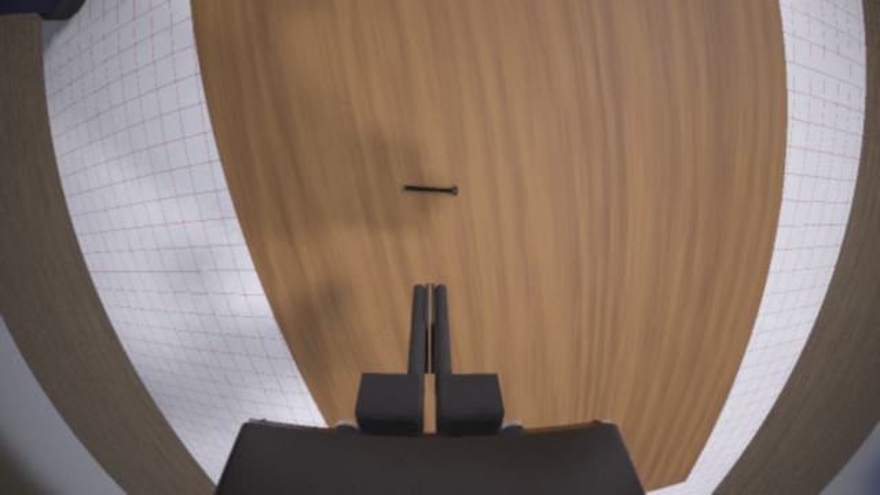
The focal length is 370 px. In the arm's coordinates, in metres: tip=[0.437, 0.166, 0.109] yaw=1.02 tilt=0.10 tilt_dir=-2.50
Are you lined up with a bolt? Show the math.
Bolt: pixel (432, 189)
Going straight down, the gripper lands at: (442, 235)
Offset right in the image ≈ -0.005 m
Offset up in the image ≈ 0.026 m
Image right, in the arm's axes = (cos(yaw), sin(yaw)) = (cos(1.02), sin(1.02)) = (0.523, 0.852)
Image up, in the arm's axes = (-sin(yaw), cos(yaw)) = (-0.852, 0.523)
Move = offset right × image right + offset up × image up = -0.005 × (0.523, 0.852) + 0.026 × (-0.852, 0.523) = (-0.025, 0.009) m
Goal = tip + move = (0.437, 0.166) + (-0.025, 0.009) = (0.412, 0.175) m
Distance to move = √((-0.025)² + 0.009²) = 0.027 m
Lined up (within 0.02 m)? 0.027 ≥ 0.02, so no
